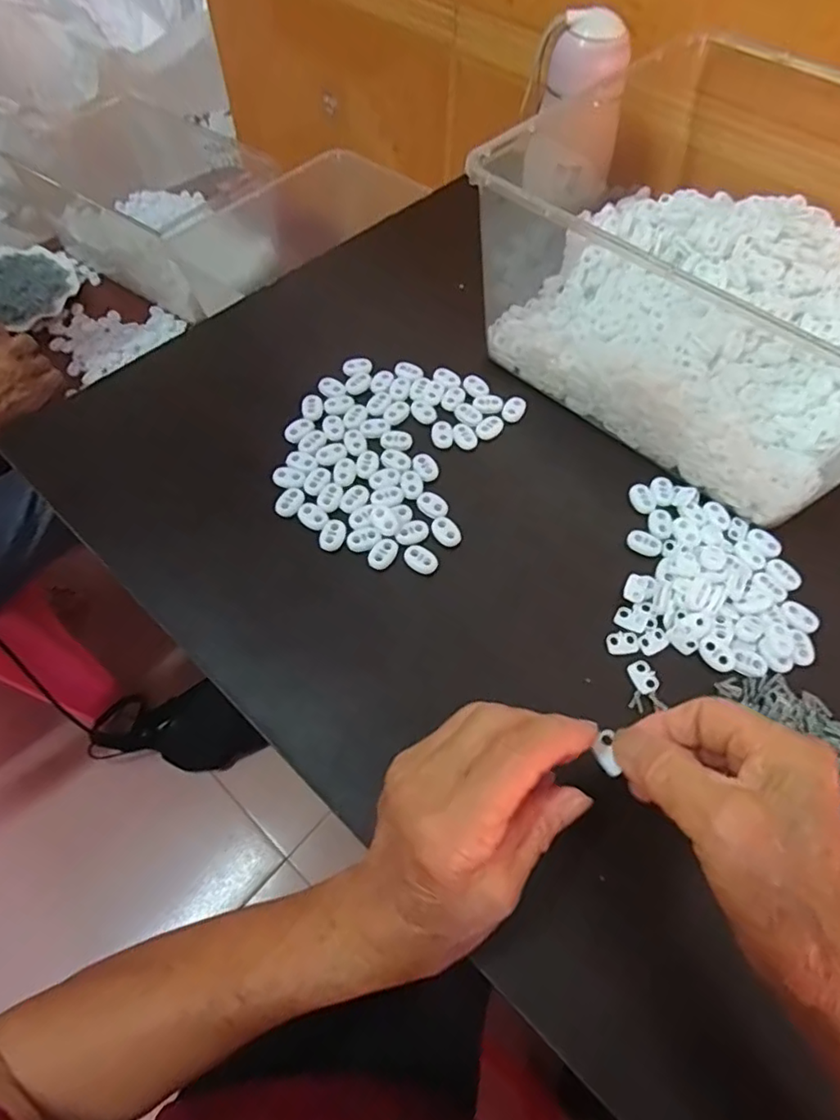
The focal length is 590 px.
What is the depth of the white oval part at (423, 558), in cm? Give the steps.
Edges: (405, 550), (436, 571)
Physical span ≈ 2.4 cm
Span in pixels = √((436 - 405)² + (571 - 550)²) = 37 px
Depth = focal length · physical span / span in pixels = 590 · 2.4 / 37 = 38.3 cm
